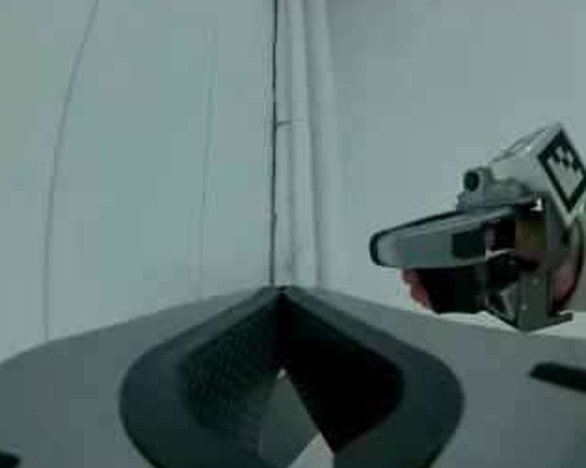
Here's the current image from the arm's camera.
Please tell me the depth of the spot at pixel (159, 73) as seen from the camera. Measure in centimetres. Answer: 40.8
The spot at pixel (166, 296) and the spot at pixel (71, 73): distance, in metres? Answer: 0.382
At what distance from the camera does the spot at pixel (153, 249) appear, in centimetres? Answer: 43.9
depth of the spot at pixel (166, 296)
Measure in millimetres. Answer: 465
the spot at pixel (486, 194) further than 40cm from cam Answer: no
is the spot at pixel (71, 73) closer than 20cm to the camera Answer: no
